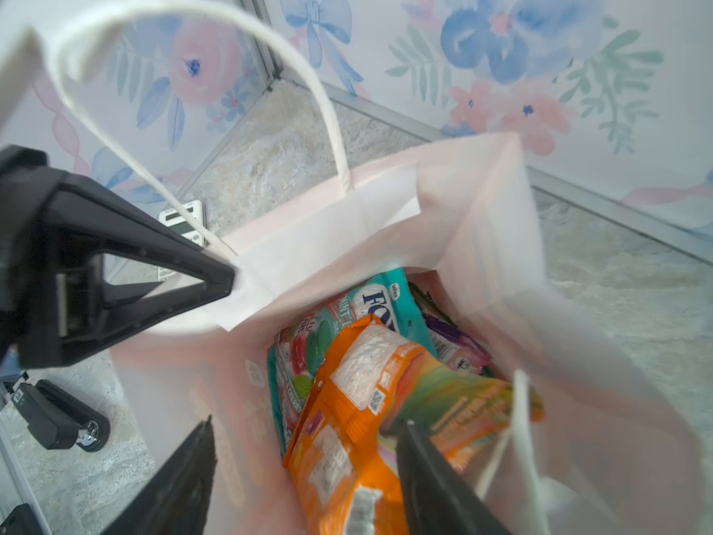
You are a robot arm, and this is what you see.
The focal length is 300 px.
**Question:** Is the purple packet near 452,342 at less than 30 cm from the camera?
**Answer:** yes

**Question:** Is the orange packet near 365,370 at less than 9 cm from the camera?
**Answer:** no

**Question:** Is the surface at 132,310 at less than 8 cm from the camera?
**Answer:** no

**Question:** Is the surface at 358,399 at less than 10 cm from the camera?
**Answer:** no

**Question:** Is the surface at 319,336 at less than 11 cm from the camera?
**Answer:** no

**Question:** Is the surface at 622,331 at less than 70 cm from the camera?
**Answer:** yes

